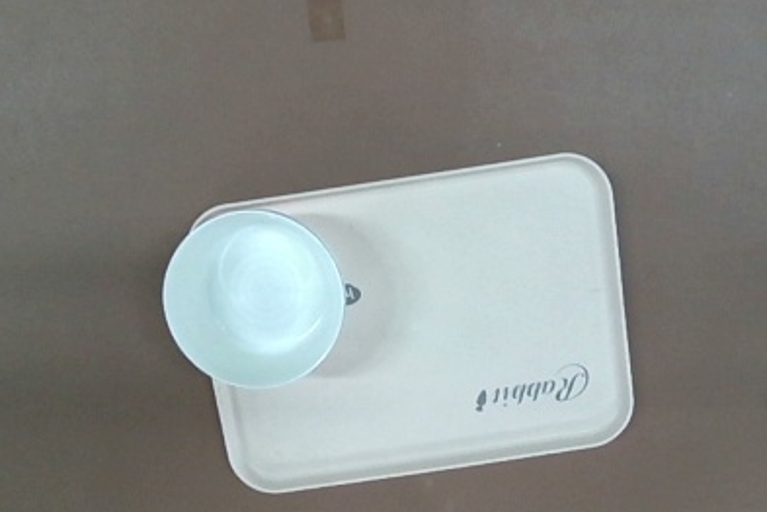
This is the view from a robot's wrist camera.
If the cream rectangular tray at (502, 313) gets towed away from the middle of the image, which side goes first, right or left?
Right

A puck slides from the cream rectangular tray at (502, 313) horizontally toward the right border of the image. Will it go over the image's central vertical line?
No

